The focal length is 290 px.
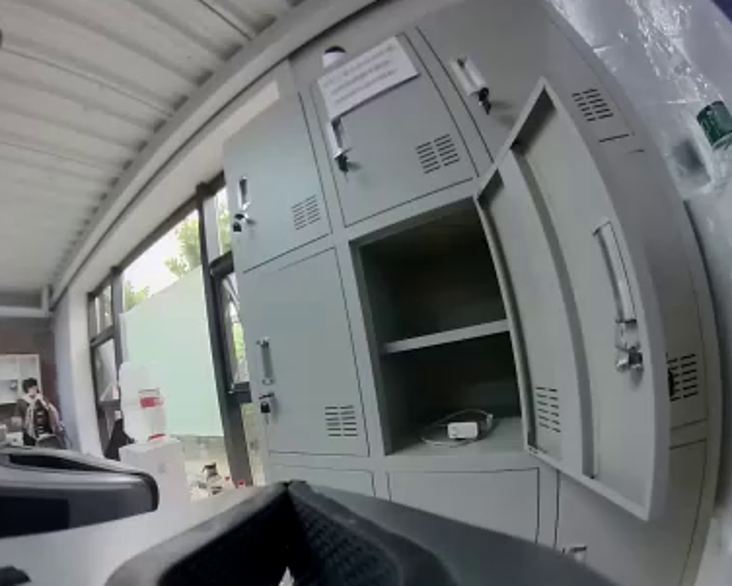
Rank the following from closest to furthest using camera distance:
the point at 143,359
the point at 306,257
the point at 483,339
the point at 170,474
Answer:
the point at 306,257, the point at 483,339, the point at 170,474, the point at 143,359

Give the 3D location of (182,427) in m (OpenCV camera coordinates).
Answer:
(-1.405, 1.039, 1.832)

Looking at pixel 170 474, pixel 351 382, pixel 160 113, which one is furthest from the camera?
pixel 160 113

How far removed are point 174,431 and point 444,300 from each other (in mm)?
2293

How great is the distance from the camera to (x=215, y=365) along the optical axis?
1636 millimetres

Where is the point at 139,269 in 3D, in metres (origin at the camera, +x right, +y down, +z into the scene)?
(-2.230, -0.306, 2.399)

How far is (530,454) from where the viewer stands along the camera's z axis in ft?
1.35

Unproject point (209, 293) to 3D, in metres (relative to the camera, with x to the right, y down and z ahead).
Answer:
(-1.021, -0.021, 1.757)

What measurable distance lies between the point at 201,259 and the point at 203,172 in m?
0.65

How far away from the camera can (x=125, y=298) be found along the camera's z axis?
8.137 feet

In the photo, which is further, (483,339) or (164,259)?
(164,259)

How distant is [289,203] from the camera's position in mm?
659

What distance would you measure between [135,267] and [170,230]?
0.77 meters

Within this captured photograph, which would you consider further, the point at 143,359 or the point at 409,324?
the point at 143,359

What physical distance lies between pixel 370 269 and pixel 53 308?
4.88 meters

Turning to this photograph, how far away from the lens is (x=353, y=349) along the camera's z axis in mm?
553

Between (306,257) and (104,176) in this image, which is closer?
(306,257)

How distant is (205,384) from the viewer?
5.784 feet

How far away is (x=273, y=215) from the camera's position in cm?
67.4

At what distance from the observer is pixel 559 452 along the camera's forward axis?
0.34m

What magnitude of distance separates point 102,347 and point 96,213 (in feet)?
5.45

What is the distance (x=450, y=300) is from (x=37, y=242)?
12.701 feet

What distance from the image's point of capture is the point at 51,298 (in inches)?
106.68
